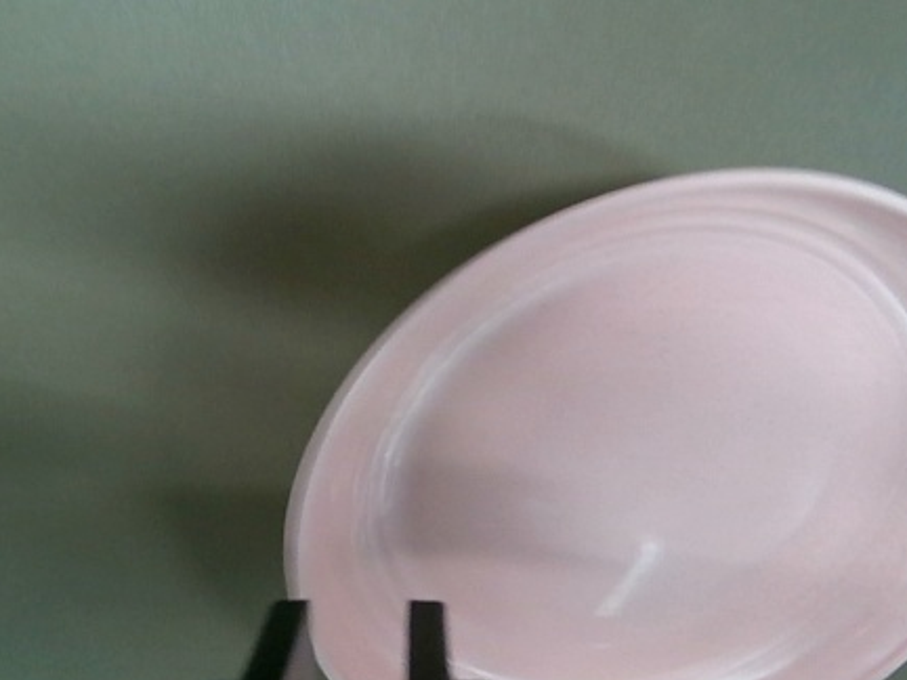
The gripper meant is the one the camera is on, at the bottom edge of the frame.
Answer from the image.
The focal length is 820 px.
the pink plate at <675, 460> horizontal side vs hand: right
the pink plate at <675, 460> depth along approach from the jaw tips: 3 in
